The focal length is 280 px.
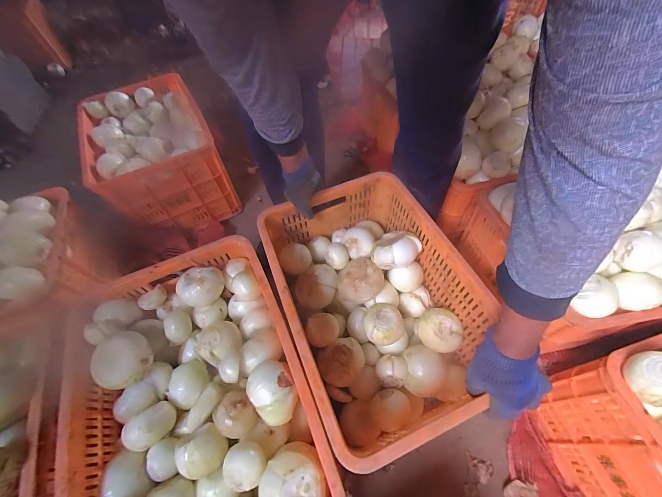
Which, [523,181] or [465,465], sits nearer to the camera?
[523,181]

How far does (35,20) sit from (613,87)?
9.265ft

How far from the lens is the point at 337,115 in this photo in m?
1.186

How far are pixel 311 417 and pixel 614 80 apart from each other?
19.41 inches

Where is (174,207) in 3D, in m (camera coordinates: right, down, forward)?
(-0.524, -0.136, 0.949)

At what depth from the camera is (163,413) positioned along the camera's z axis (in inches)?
18.58

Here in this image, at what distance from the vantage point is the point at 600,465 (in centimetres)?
52.3

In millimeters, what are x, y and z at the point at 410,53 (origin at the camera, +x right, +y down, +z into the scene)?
(141, -349, 507)

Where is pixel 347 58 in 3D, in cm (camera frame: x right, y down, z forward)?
(8.0, -92.6, 138.0)

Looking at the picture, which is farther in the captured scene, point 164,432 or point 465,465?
point 465,465

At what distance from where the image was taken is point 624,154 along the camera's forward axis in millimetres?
220

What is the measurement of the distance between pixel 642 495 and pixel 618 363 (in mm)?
206

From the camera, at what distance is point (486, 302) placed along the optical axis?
1.717 feet

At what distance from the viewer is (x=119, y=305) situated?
0.589 m

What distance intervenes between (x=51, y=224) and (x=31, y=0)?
212.6cm

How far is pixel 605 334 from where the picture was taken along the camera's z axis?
0.591m

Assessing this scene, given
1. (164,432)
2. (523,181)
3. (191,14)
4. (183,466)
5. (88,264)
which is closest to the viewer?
(523,181)

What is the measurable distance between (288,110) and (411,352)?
1.793ft

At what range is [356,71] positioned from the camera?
139.4cm

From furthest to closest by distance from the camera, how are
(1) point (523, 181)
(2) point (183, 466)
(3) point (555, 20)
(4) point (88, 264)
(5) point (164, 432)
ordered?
(4) point (88, 264)
(5) point (164, 432)
(2) point (183, 466)
(1) point (523, 181)
(3) point (555, 20)

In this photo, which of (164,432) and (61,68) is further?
(61,68)

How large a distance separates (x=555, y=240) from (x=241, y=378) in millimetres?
498

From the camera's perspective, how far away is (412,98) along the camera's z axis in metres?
0.540
